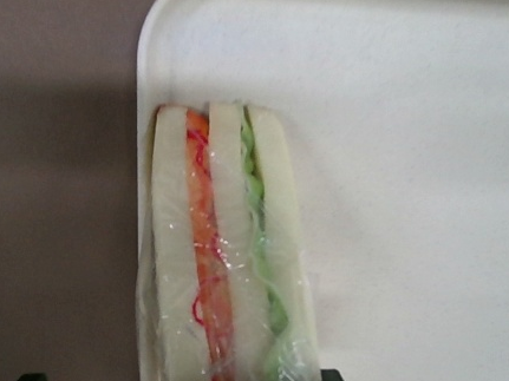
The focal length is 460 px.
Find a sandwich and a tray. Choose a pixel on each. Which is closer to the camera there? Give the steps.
Sandwich: pixel (234, 322), depth ≈ 13.2 cm
Tray: pixel (449, 107), depth ≈ 18.4 cm
Comparison: 13.2 < 18.4
Closer: sandwich
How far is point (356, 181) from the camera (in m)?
0.194
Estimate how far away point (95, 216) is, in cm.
20.2
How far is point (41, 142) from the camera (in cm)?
19.1
